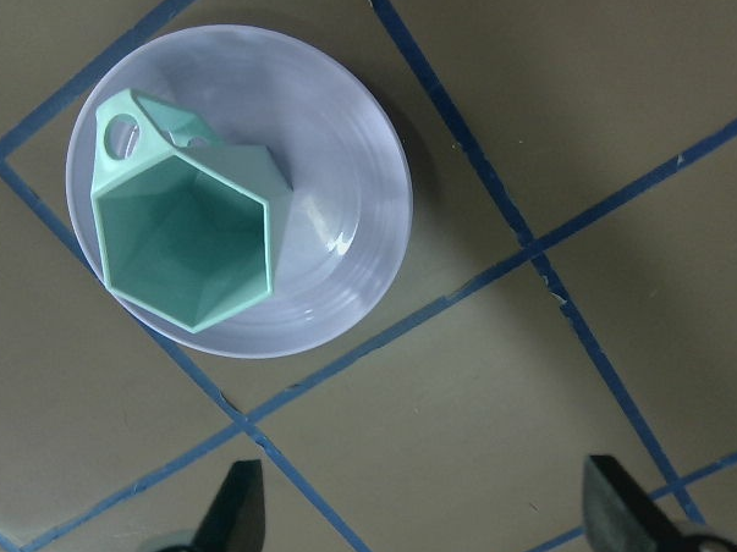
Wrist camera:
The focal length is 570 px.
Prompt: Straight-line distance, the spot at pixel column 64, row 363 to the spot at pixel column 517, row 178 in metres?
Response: ~0.334m.

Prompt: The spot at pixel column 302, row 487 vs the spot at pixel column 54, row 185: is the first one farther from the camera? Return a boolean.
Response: True

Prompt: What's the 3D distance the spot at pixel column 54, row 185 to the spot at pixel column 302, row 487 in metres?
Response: ~0.280m.

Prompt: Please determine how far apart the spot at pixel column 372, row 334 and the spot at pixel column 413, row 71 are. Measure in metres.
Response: ~0.173m.

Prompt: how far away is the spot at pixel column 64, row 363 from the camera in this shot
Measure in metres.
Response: ~0.403m.

